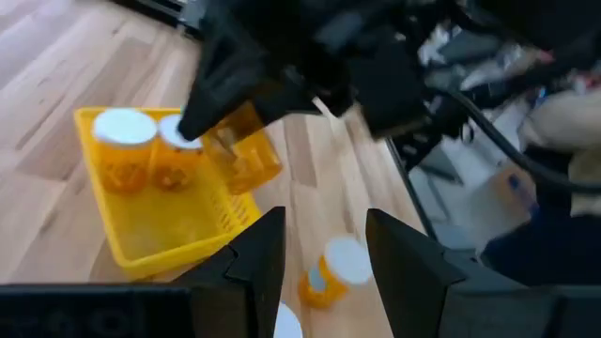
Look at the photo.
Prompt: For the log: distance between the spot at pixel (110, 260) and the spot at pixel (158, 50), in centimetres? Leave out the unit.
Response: 35.0

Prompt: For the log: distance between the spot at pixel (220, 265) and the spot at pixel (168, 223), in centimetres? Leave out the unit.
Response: 24.3

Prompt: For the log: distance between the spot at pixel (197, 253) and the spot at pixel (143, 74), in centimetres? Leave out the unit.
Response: 29.3

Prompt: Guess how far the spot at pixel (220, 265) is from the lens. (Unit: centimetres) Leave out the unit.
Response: 6.5

